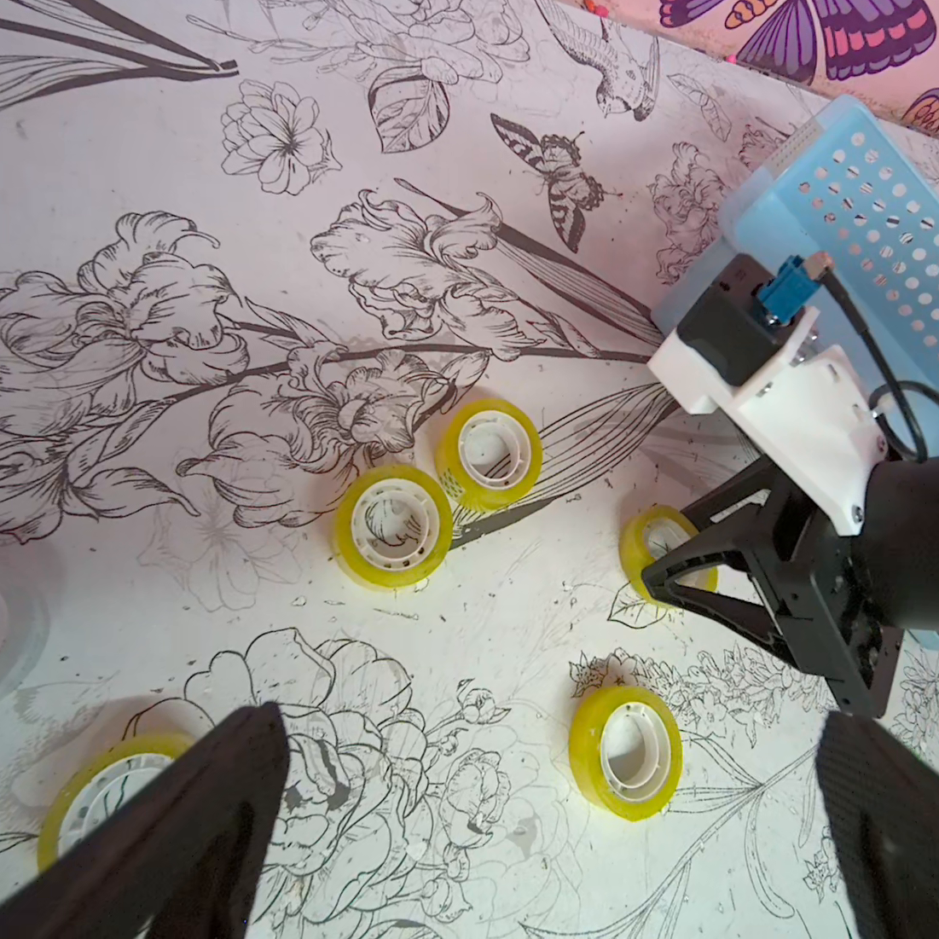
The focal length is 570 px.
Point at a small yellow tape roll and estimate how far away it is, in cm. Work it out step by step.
Location: (624, 731)
Opposite edges: (569, 753), (681, 753)
Size in the image = 681 - 569 = 112 px
Real size ≈ 5.2 cm
Distance from the camera = focal length × real size / size in the image = 570 × 5.2 / 112 = 26.5 cm
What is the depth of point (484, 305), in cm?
31.0
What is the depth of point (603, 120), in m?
0.400
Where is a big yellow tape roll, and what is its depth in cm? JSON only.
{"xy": [391, 524], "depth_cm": 25.2}
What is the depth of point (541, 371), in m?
0.311
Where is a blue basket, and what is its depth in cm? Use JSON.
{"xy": [841, 198], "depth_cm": 39.5}
